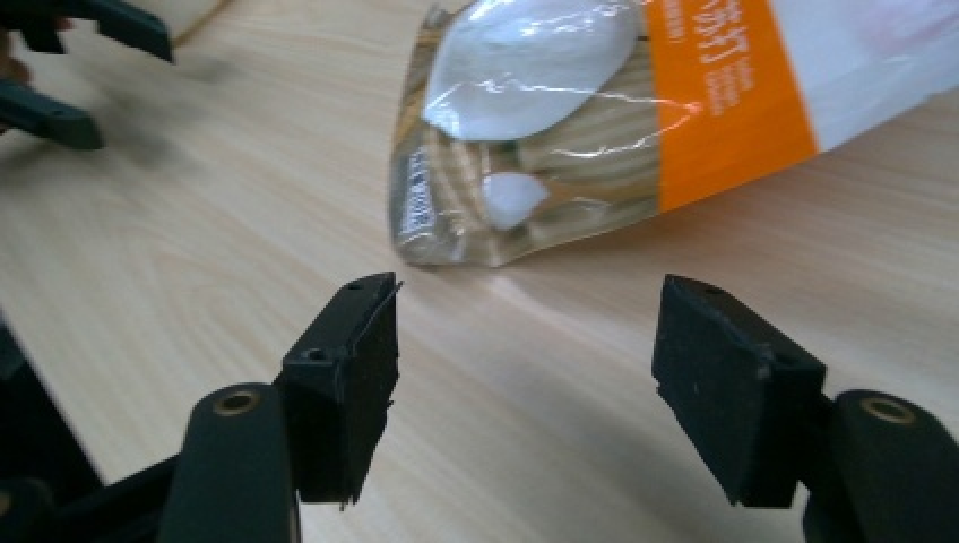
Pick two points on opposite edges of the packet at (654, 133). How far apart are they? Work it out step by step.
Real size ≈ 15.9 cm
Opposite edges: (396, 133), (860, 133)
Size in pixels = 860 − 396 = 464 px
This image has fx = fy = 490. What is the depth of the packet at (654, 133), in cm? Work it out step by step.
Distance = focal length × real size ÷ size in pixels = 490 × 15.9 ÷ 464 = 16.8 cm
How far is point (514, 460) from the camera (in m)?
0.14
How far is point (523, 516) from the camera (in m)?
0.13
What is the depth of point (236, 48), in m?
0.32
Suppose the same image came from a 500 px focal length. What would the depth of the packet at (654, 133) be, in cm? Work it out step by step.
Distance = focal length × real size ÷ size in pixels = 500 × 15.9 ÷ 464 = 17.1 cm
